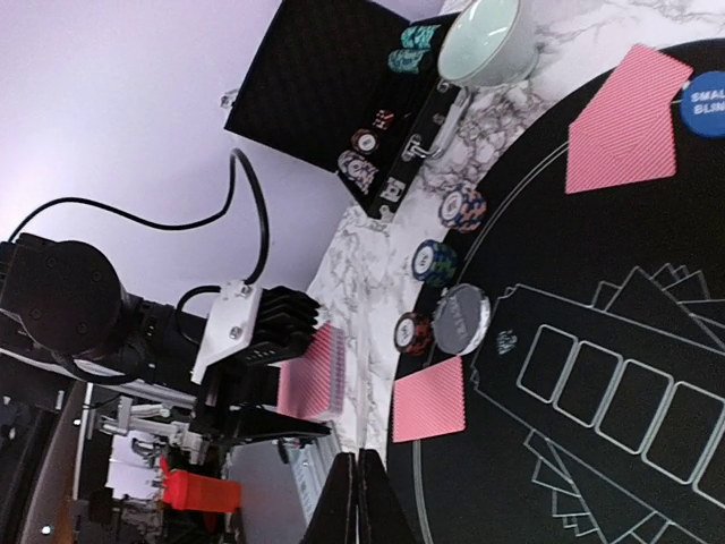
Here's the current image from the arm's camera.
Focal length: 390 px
Prompt: How far would I have to move to get from the point at x=337, y=309 to the point at x=229, y=396 in a straight line, in inches? Just the number.
Response: 13.2

Prompt: I want to know how far the point at x=105, y=507 is from the camera. Measure in inches. Just the number.
Response: 95.3

Prompt: Report the depth value at the point at x=583, y=375. Measure in inches. Just the number.
Response: 8.0

Prompt: The point at x=568, y=17 nearer to the lens than the point at x=372, y=116? Reply YES or NO.
Response: YES

Prompt: Looking at this photo, what's the depth of the point at x=229, y=396, in inches? Just the number.
Response: 9.4

